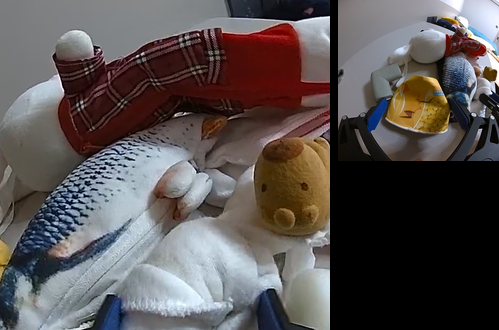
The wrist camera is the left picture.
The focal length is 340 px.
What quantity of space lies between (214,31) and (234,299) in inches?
4.82

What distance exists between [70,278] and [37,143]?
0.107 meters

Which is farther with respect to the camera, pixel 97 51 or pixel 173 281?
pixel 97 51

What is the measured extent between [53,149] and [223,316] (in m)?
0.154

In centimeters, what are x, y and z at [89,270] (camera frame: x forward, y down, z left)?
(13.3, 4.3, 3.2)

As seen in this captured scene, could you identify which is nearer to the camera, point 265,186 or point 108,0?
point 265,186

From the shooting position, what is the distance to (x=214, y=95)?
0.185 metres

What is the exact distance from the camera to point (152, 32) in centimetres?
51.6

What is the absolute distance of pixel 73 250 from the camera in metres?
0.141

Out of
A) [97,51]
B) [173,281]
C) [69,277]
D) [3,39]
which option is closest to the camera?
[173,281]

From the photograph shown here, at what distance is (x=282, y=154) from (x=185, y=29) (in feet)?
1.629

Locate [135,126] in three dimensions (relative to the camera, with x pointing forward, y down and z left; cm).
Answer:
(20.6, -2.4, 1.8)

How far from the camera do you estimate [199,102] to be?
0.203 m

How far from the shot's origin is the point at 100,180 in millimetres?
165

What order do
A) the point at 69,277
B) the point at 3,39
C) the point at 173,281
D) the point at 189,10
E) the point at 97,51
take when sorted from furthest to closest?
the point at 189,10
the point at 3,39
the point at 97,51
the point at 69,277
the point at 173,281

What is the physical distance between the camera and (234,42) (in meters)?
0.154

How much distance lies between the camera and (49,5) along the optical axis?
405 mm

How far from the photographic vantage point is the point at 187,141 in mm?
191

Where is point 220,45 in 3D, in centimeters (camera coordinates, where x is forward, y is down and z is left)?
(15.6, -5.8, -2.6)

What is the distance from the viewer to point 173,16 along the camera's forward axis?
0.527m

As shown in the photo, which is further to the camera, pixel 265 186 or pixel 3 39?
pixel 3 39

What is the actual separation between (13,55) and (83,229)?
349 millimetres

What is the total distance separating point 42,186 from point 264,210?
0.175 meters
